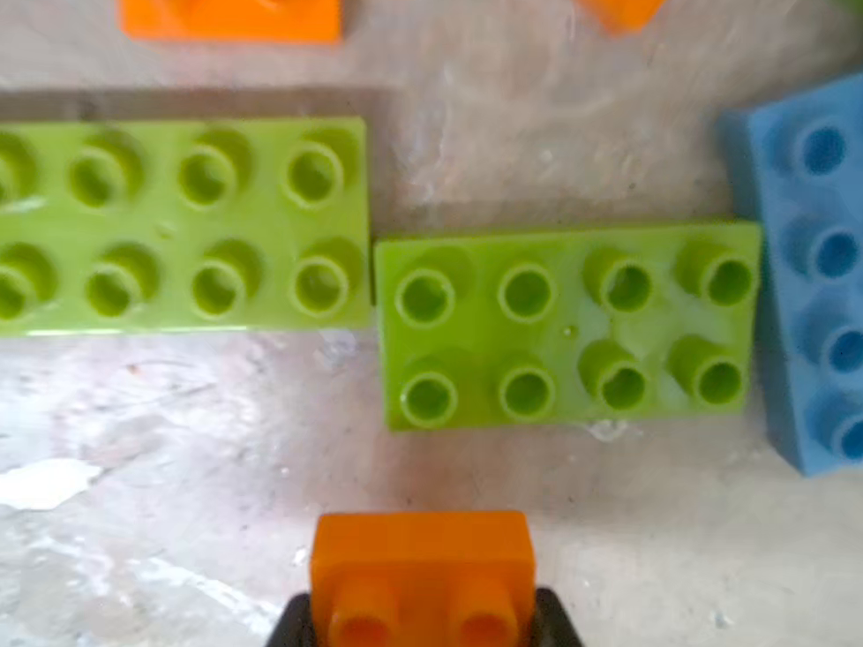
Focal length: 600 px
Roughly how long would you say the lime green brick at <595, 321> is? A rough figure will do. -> ~62 mm.
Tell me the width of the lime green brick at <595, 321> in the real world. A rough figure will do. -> ~31 mm.
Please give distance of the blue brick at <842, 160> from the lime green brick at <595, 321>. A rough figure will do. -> ~43 mm.
